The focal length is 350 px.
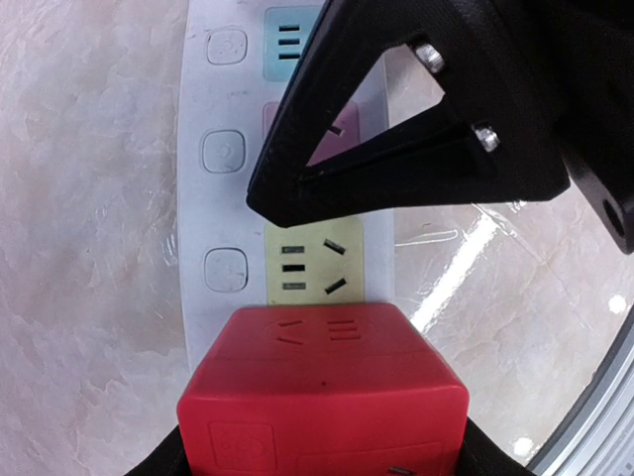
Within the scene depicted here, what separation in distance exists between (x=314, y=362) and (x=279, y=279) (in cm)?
4.8

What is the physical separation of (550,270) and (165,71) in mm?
218

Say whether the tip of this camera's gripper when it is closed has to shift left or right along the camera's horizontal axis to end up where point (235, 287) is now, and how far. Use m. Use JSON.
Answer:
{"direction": "left", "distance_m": 0.030}

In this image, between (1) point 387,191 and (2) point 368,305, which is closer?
(1) point 387,191

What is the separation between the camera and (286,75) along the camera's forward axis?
11.3 centimetres

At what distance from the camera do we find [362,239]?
11.7 centimetres

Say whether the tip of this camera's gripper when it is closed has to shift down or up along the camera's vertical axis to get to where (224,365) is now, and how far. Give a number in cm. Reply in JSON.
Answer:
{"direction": "up", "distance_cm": 2.3}

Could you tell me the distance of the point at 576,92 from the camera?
0.046 meters

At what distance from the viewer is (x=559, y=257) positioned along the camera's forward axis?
0.157 metres

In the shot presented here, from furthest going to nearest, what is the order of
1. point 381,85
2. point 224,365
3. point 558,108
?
point 381,85, point 224,365, point 558,108

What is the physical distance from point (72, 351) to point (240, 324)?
12.2 centimetres

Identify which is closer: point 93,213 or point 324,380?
point 324,380

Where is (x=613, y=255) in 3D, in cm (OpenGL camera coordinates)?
(17.9, -1.0, -15.9)

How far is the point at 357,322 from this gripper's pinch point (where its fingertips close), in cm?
2.9

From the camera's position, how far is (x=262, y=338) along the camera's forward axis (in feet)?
0.285

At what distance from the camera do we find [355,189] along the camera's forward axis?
8.8 centimetres

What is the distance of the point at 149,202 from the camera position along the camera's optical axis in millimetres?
146

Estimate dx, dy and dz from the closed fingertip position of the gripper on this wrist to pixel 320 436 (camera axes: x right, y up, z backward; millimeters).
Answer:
(-1, 13, 35)

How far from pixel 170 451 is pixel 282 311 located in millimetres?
57

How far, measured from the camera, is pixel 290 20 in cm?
11.1

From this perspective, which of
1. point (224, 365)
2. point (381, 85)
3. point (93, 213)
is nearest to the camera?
point (224, 365)

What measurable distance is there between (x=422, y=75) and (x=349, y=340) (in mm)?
129

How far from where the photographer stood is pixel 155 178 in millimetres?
146

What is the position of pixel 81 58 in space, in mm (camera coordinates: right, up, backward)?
(-128, 98, -142)

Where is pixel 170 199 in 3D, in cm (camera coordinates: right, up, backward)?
(-6.6, 1.7, -14.7)

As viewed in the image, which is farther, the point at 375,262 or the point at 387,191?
the point at 375,262

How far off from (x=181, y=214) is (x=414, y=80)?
119 mm
